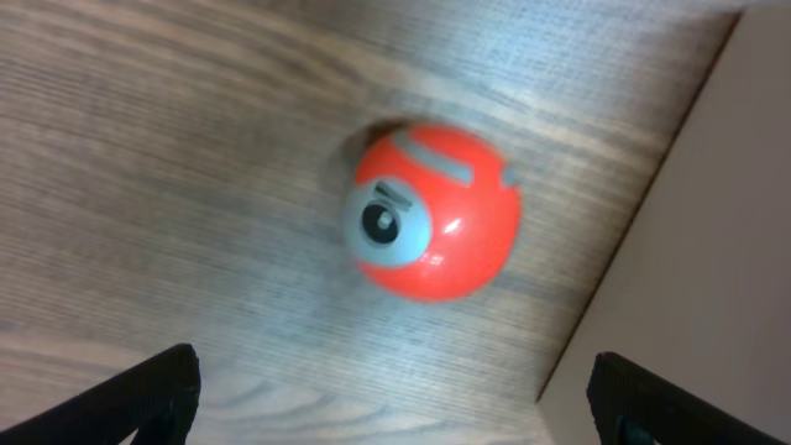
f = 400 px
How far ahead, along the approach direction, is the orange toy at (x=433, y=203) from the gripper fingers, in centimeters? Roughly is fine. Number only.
3
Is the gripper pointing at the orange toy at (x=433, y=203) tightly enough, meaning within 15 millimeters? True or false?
false
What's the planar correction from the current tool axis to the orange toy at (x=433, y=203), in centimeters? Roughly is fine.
1 right / 3 up
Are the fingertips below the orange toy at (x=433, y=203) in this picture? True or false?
true
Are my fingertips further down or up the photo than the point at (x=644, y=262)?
down
